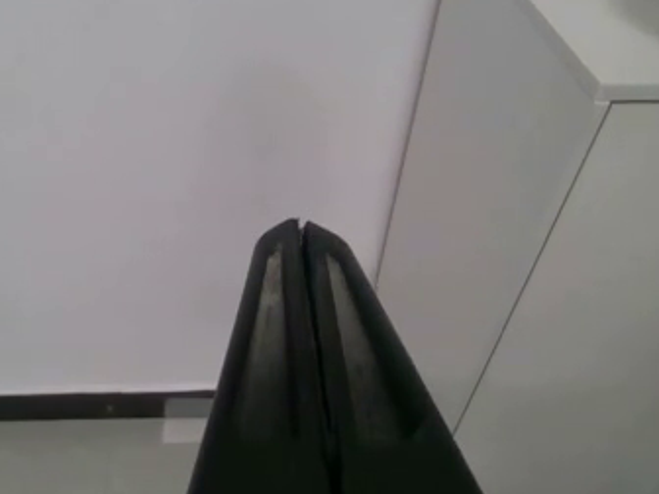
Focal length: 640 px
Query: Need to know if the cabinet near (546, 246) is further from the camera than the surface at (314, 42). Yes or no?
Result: no
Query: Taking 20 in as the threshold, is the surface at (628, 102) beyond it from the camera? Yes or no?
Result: no
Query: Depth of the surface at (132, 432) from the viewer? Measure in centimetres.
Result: 111 cm
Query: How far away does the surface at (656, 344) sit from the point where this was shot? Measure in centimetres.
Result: 58 cm
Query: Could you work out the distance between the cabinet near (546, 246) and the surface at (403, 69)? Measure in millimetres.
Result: 329 mm
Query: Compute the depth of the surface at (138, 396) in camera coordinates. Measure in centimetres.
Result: 109 cm
